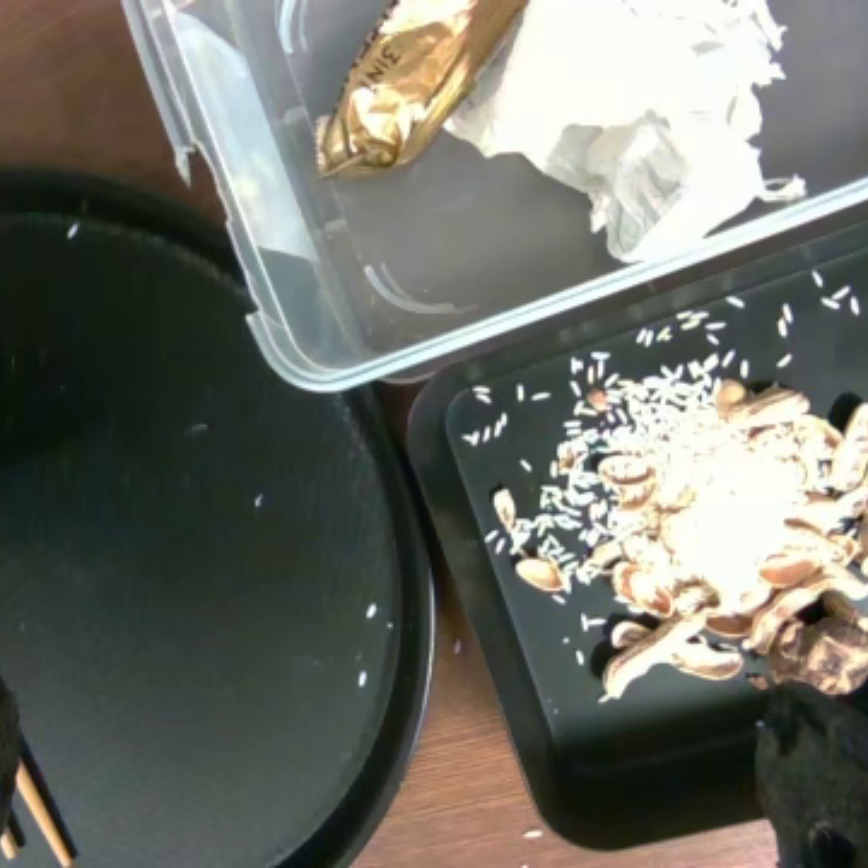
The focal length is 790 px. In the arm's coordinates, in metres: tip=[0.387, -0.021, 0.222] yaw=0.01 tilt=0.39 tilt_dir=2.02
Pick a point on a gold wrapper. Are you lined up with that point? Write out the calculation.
Gold wrapper: pixel (435, 37)
Where the gripper would land: (484, 478)
Offset right in the picture ≈ -0.018 m
Offset up in the picture ≈ 0.162 m
Picture right, in the arm's axes = (cos(yaw), sin(yaw)) = (cos(0.01), sin(0.01)) = (1.000, 0.010)
Picture up, in the arm's axes = (-sin(yaw), cos(yaw)) = (-0.010, 1.000)
Move = offset right × picture right + offset up × picture up = -0.018 × (1.000, 0.010) + 0.162 × (-0.010, 1.000) = (-0.020, 0.162) m
Target = tip + move = (0.387, -0.021) + (-0.020, 0.162) = (0.367, 0.141) m
Distance to move = √((-0.020)² + 0.162²) = 0.163 m
Lined up (within 0.02 m)? 0.163 ≥ 0.02, so no
